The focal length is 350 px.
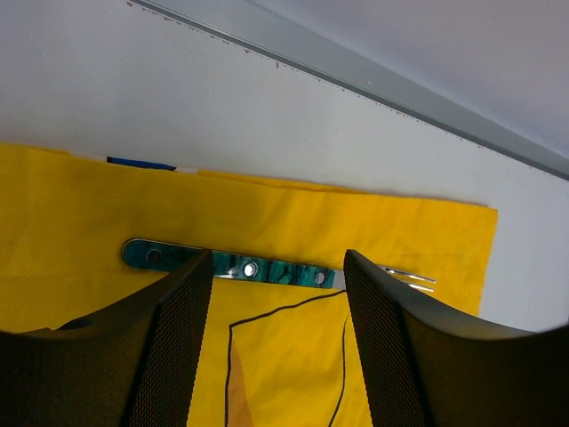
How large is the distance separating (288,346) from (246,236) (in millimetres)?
71

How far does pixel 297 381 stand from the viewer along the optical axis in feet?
0.661

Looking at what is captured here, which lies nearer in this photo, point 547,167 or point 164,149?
point 164,149

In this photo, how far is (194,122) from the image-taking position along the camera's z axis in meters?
0.153

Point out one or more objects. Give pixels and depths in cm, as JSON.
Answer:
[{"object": "metal frame rail", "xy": [374, 84], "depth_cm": 22.5}, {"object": "fork", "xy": [267, 269], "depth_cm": 17.7}]

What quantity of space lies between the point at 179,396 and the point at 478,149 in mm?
318

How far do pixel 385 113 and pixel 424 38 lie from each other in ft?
0.162

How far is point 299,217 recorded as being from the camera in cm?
19.1

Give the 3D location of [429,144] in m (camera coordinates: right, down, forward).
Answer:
(0.111, -0.054, 0.266)

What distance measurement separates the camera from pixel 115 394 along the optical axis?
6.4cm

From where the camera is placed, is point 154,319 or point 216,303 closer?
point 154,319

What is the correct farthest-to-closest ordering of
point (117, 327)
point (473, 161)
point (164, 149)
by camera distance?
point (473, 161), point (164, 149), point (117, 327)

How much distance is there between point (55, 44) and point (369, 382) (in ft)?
0.510

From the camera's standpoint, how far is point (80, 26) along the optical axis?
12.4cm

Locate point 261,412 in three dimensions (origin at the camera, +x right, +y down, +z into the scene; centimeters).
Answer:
(-1.3, 10.6, 18.8)

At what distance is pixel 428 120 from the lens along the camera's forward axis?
26.7 cm

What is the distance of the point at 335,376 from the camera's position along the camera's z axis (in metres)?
0.221

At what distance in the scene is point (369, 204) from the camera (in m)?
0.224
